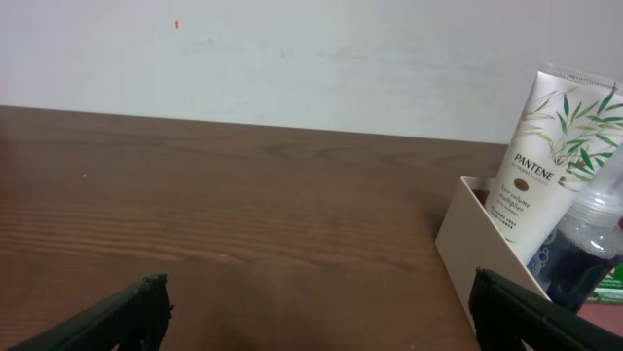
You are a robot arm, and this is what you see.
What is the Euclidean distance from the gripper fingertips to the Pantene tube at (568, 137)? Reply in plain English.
Distance is 0.223 meters.

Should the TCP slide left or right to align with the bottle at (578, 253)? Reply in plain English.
Right, as far as I can tell.

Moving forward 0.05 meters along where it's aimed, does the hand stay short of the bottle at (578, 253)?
Yes

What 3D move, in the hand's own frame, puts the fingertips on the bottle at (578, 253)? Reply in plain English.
It's 0.205 meters to the right, 0.088 meters down and 0.121 meters forward in the gripper's frame.

